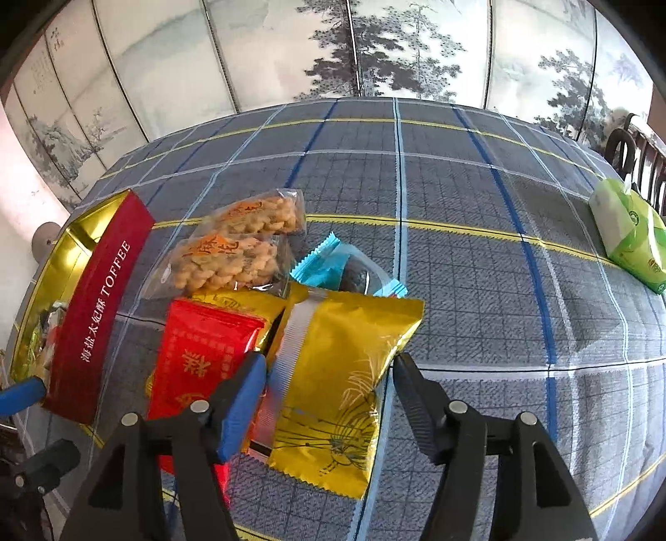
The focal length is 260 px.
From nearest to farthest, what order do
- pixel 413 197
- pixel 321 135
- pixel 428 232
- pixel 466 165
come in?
1. pixel 428 232
2. pixel 413 197
3. pixel 466 165
4. pixel 321 135

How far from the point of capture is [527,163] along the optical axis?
22.0 cm

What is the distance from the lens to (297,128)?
309 mm

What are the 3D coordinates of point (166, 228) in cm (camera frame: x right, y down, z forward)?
(-17.0, -6.2, 22.5)

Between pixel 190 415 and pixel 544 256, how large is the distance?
9.47 inches

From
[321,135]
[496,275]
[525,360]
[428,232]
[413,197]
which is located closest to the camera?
[525,360]

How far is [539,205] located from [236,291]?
0.28 meters

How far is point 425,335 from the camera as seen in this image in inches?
5.24

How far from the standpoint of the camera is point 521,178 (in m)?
0.20

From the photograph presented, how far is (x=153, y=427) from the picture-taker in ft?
0.20

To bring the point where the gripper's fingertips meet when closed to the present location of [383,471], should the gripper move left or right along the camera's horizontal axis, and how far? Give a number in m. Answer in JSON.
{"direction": "right", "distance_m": 0.025}

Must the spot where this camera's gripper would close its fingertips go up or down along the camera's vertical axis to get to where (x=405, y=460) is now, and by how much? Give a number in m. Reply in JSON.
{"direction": "down", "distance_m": 0.047}

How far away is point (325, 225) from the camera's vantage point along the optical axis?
0.619ft

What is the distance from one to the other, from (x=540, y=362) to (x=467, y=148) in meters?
0.25

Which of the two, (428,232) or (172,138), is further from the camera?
(172,138)

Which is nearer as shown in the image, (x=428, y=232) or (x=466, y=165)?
(x=428, y=232)

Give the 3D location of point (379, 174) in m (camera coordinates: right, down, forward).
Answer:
(0.048, -0.105, 0.219)

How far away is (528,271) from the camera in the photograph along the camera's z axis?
0.14 meters

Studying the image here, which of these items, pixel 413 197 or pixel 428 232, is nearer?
pixel 428 232

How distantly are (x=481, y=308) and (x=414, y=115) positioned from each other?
319 mm

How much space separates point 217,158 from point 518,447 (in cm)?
39.5

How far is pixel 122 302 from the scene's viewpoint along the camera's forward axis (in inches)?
7.04

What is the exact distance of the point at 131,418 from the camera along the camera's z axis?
0.06 metres

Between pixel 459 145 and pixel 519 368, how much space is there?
0.846ft

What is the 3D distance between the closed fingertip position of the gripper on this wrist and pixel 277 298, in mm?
46

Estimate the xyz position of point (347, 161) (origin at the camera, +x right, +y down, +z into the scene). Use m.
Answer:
(0.020, -0.129, 0.238)

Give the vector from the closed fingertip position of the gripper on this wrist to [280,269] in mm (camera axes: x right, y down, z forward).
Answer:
(-30, -48, 25)
